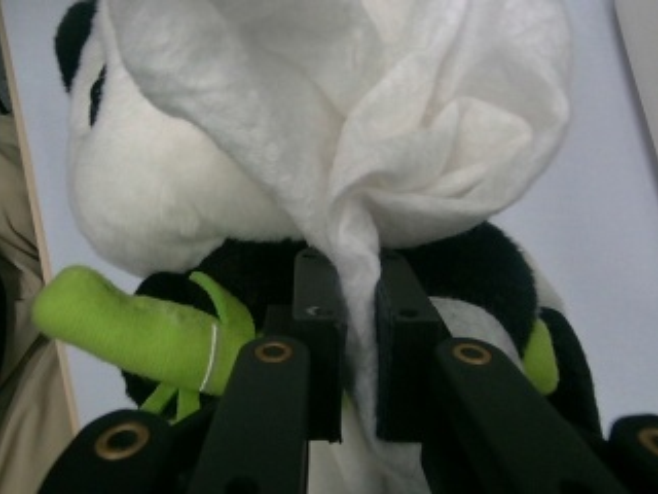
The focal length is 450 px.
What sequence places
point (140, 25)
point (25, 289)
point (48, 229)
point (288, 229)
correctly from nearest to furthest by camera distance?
point (140, 25) → point (288, 229) → point (48, 229) → point (25, 289)

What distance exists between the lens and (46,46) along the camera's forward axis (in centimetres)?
26.5

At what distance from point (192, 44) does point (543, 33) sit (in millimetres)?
70

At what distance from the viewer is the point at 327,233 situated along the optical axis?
0.094m

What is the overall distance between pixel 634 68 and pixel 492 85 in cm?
23.5

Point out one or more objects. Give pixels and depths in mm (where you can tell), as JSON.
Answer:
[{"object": "panda", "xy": [163, 175]}, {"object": "wipe", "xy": [399, 124], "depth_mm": 91}]

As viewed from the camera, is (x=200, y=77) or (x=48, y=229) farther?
(x=48, y=229)

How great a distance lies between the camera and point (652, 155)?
261 millimetres

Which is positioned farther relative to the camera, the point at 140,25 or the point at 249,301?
the point at 249,301

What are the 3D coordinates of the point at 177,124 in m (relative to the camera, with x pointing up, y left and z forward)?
(0.024, 0.030, 0.086)

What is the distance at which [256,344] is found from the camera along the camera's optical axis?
71 mm

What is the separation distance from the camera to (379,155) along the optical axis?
0.089m

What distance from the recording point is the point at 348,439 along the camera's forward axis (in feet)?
0.281

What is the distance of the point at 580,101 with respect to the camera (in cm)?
26.9

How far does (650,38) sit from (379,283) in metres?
0.261

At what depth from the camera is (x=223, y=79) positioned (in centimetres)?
8.6

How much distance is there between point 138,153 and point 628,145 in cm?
27.3

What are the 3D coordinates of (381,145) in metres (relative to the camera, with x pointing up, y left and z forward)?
(0.020, -0.010, 0.090)
